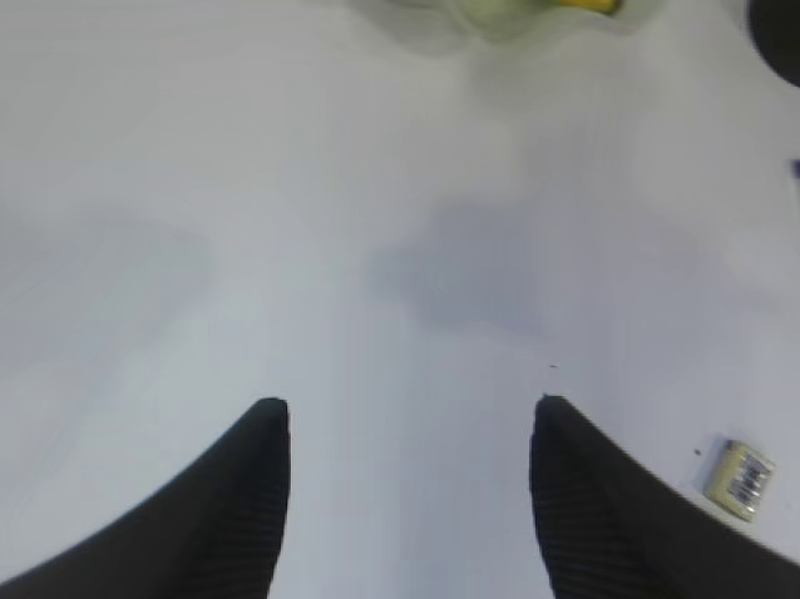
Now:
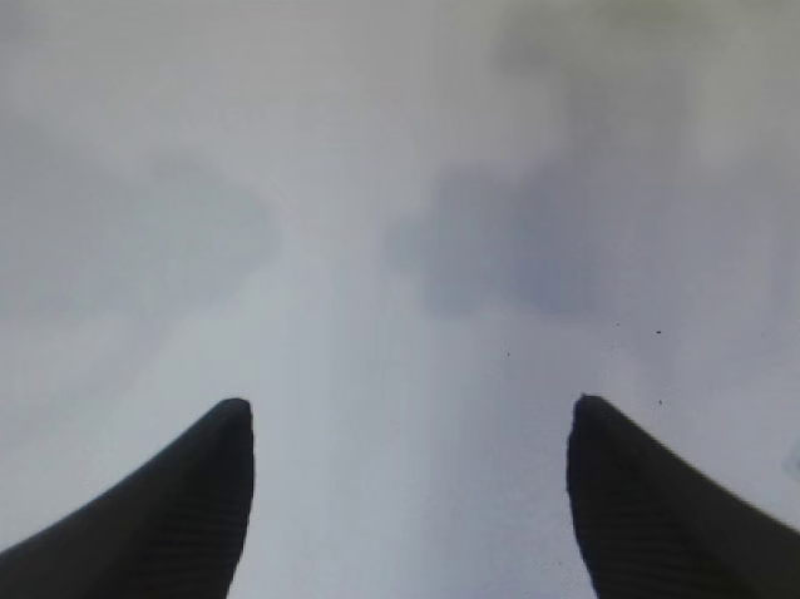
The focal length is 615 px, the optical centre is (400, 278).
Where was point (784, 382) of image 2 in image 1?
[646, 393]
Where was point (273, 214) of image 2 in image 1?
[155, 283]
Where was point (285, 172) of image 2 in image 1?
[163, 242]
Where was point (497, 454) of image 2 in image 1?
[388, 490]
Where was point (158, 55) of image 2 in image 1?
[34, 145]
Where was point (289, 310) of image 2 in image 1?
[174, 373]
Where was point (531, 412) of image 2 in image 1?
[417, 446]
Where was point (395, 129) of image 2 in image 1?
[268, 194]
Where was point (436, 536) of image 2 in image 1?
[335, 579]
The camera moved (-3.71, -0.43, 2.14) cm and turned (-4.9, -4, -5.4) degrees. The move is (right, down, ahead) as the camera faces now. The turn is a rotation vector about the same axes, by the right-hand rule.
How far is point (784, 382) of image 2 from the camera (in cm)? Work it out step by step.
Same point in image 1: (646, 393)
Lens distortion: small
Corrected for the turn = (646, 393) rotated by (4.9, 4, 5.4) degrees = (684, 367)
Disparity in x = 684 − 784 = -100 px
Pixels from centre = 684 − 400 = 284 px
Depth = (focal length × move right − pixels from centre × move ahead) ÷ disparity = (615 × (-3.71) − 284 × 2.14) ÷ (-100) = (-2281.65 − 607.76) ÷ (-100) = -2889.41 ÷ (-100) = 28.9 cm
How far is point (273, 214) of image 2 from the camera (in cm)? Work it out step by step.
Same point in image 1: (155, 283)
Lens distortion: small
Corrected for the turn = (155, 283) rotated by (4.9, 4, 5.4) degrees = (206, 210)
Disparity in x = 206 − 273 = -67 px
Pixels from centre = 206 − 400 = -194 px
Depth = (focal length × move right − pixels from centre × move ahead) ÷ disparity = (615 × (-3.71) − (-194) × 2.14) ÷ (-67) = (-2281.65 − (-415.16)) ÷ (-67) = -1866.49 ÷ (-67) = 27.9 cm
